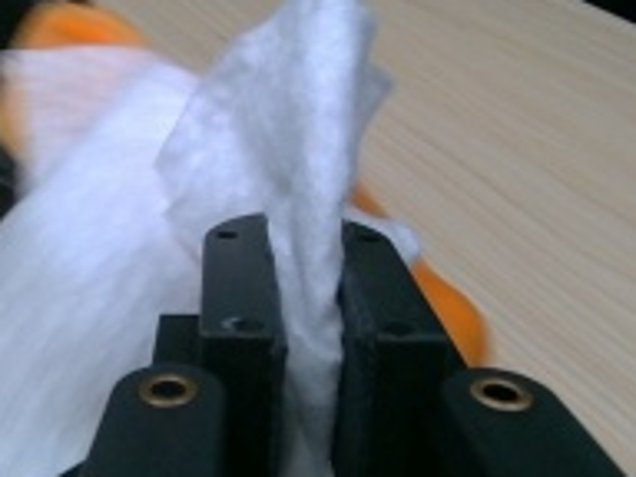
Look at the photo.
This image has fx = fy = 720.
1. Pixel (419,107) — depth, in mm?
about 396 mm
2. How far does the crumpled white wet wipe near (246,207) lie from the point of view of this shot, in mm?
about 110 mm
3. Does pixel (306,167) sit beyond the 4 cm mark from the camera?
yes
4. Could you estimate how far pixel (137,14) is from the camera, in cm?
about 43.3 cm
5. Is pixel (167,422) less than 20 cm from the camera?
yes
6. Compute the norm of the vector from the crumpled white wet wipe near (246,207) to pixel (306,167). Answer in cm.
about 1.6 cm
